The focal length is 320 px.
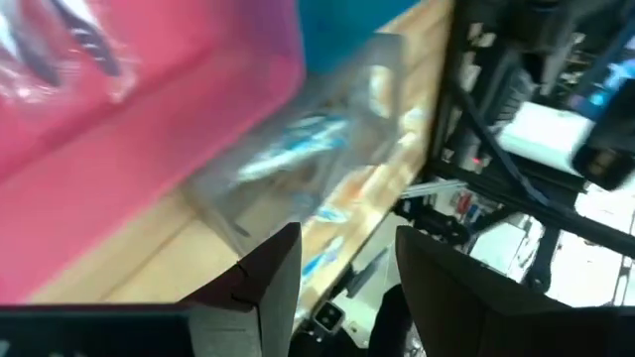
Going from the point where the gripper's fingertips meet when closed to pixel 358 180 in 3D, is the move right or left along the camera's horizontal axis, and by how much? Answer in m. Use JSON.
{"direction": "right", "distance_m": 0.050}

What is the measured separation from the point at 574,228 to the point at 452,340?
73.2 centimetres

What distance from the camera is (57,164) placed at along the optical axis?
0.167 m

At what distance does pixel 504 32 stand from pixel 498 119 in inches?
14.10

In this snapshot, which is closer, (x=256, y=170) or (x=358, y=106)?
(x=256, y=170)

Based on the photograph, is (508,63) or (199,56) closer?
(199,56)

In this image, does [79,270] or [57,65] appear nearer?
[57,65]

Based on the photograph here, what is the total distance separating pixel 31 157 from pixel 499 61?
875 mm

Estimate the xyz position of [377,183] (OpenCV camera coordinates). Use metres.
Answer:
(0.103, 0.005, 0.581)

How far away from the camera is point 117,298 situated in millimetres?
236

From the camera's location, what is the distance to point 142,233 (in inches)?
9.05

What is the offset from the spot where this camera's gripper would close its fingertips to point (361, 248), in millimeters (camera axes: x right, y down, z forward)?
(75, 119, 552)

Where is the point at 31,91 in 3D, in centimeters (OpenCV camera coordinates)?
(-13.3, -4.1, 14.7)

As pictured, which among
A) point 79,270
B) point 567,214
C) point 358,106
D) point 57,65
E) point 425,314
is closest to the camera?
point 425,314

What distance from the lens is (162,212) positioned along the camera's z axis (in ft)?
0.780

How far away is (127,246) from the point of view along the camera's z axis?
0.224 metres

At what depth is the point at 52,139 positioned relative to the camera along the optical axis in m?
0.161

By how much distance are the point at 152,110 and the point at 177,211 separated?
3.38 inches

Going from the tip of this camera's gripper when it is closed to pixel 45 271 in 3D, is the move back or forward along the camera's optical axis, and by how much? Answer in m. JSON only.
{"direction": "forward", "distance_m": 0.022}

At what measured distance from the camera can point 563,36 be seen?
46.2 cm

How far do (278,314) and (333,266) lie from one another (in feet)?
1.695

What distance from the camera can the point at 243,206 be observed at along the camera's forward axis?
0.305 metres

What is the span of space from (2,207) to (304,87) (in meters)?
0.170

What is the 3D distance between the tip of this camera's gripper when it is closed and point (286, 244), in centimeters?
2.9

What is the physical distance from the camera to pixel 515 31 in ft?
1.597

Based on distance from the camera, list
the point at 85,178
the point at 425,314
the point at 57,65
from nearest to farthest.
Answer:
the point at 425,314 → the point at 57,65 → the point at 85,178

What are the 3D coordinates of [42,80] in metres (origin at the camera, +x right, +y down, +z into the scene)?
(-0.130, -0.047, 0.148)
